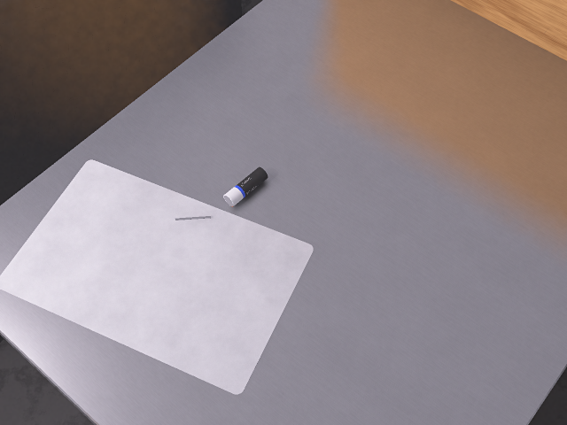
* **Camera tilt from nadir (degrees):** 33 degrees
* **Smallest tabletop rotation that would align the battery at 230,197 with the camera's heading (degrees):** 44 degrees
